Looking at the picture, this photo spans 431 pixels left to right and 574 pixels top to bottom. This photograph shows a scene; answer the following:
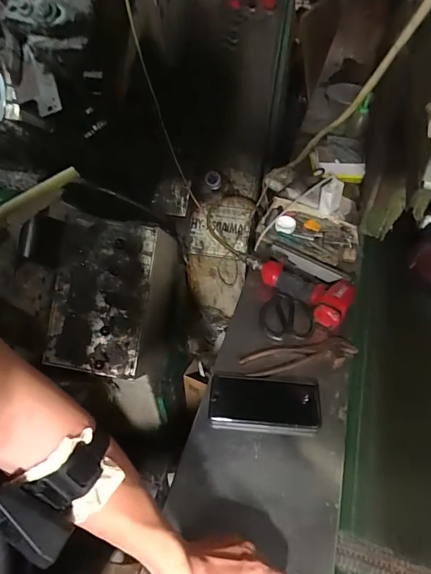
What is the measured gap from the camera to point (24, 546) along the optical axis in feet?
1.029

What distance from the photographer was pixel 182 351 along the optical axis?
125.6cm

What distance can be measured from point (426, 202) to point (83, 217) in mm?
740

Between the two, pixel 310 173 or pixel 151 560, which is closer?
pixel 151 560

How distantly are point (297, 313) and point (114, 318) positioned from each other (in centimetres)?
41.8

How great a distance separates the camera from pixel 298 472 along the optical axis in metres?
0.542

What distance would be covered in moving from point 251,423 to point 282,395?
0.209ft

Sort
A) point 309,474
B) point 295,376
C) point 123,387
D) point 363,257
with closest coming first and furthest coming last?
point 309,474 < point 295,376 < point 363,257 < point 123,387

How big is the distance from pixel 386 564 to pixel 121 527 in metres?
0.347

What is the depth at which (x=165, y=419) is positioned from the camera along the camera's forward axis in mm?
1225

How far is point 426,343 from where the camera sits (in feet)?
2.369

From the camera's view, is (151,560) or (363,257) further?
(363,257)

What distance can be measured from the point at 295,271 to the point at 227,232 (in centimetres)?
45.7

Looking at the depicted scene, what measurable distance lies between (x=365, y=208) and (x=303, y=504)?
652mm

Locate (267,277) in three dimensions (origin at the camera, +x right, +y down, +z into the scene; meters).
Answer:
(0.099, -0.017, 0.766)

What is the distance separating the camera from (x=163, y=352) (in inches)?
49.66

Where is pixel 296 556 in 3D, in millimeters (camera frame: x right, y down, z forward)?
(98, 324, 481)

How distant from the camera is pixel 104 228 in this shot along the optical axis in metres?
0.936

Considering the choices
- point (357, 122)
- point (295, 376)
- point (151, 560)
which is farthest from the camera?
point (357, 122)

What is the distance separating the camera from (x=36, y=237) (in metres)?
0.940

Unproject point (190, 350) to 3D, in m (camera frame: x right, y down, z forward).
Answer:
(-0.078, 0.198, 1.252)

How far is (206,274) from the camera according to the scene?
124.6cm

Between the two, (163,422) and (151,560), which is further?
(163,422)
